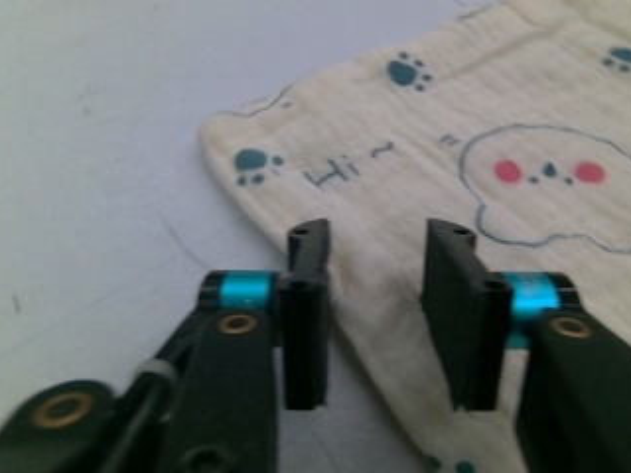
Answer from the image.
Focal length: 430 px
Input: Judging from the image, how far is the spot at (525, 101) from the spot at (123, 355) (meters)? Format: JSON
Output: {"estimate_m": 0.165}
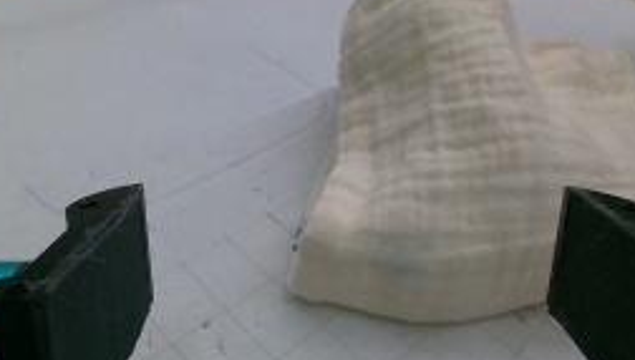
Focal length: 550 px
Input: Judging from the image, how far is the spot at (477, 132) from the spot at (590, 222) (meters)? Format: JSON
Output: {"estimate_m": 0.084}
